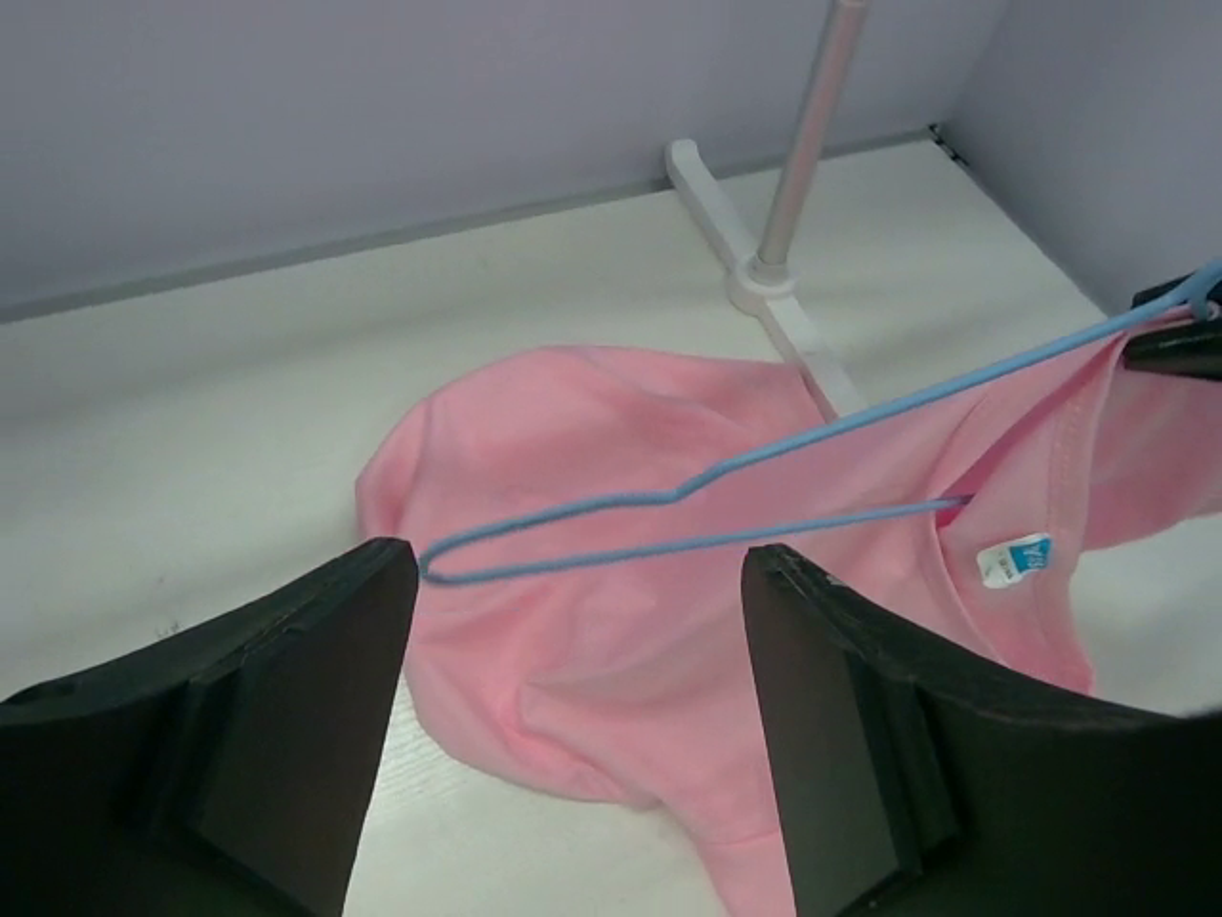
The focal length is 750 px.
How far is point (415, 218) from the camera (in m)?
0.672
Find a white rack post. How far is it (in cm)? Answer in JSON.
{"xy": [757, 272], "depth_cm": 62.6}
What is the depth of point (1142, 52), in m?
0.647
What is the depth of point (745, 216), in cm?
71.0
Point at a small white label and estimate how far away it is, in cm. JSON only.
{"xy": [1007, 562], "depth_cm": 29.1}
